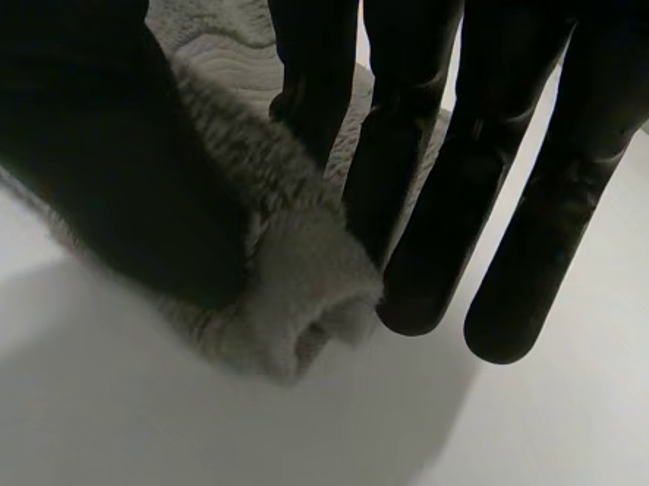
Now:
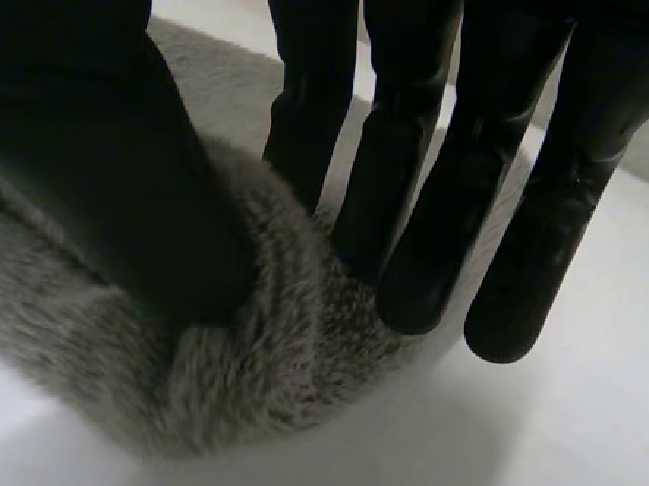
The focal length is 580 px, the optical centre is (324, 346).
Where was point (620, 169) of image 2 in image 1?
hidden
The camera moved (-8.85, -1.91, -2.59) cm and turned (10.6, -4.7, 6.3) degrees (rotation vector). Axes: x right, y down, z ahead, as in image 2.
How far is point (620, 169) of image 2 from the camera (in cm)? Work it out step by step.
In image 1: hidden, so can't triangulate
Estimated depth ≈ 60.0 cm
